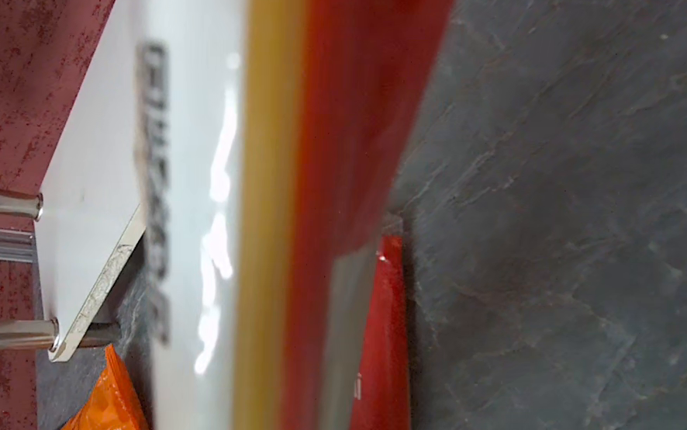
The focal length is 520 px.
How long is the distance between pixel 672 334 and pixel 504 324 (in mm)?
57

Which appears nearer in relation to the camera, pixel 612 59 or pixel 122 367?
pixel 612 59

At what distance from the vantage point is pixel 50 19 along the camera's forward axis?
0.52 metres

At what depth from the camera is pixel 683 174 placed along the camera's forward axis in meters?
0.21

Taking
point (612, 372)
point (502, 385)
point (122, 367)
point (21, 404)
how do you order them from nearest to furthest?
point (612, 372) → point (502, 385) → point (122, 367) → point (21, 404)

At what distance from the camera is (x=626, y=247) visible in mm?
223

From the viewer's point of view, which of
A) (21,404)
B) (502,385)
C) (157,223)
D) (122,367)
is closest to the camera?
(157,223)

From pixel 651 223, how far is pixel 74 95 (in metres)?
0.62

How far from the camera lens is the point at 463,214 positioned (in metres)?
0.27

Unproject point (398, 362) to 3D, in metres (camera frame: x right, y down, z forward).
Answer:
(0.023, 0.066, 0.262)

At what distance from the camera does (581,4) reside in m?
0.25

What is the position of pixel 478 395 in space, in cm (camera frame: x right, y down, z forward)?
(5.5, 7.4, 24.9)

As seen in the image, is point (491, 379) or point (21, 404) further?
point (21, 404)

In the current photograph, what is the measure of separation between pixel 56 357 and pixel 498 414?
1.293ft

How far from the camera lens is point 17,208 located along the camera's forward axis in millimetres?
511

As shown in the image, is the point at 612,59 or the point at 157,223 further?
the point at 612,59

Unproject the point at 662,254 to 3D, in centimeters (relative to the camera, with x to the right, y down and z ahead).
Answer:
(10.8, 1.3, 21.5)

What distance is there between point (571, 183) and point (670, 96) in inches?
1.64

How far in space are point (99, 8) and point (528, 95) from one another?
0.47 meters

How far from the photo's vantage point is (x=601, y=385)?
221 mm

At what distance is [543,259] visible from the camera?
24.1 centimetres

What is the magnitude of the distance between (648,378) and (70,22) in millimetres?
575

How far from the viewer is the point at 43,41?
0.54 metres
